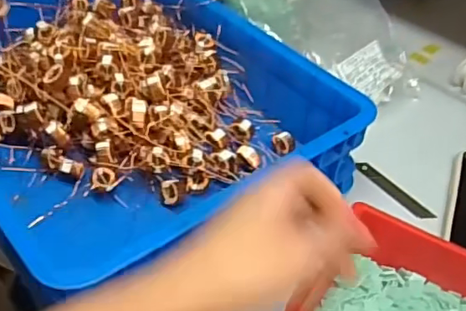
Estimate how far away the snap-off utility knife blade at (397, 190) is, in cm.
53.5
